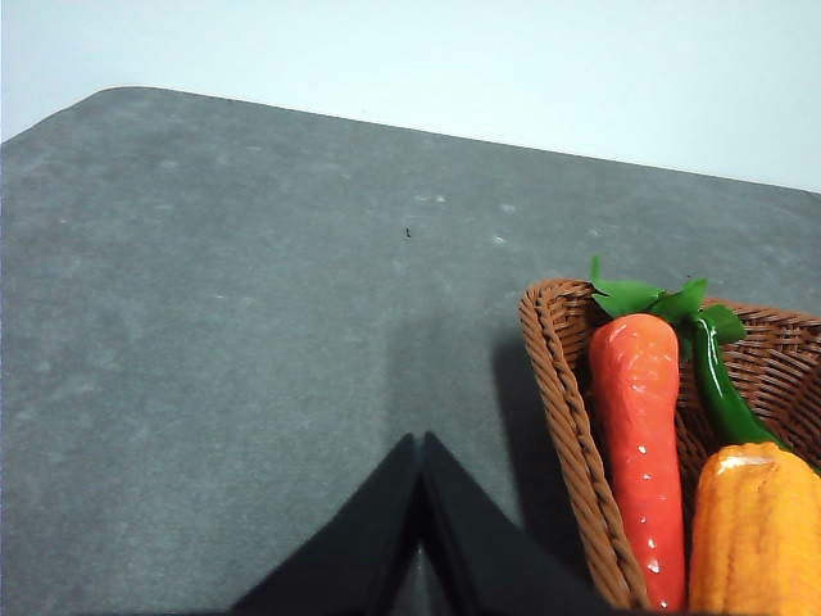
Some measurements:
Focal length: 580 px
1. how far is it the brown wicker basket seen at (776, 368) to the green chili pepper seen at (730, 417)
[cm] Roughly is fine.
Approx. 7 cm
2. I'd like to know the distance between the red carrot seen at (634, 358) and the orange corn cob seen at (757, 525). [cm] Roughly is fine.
Approx. 8 cm
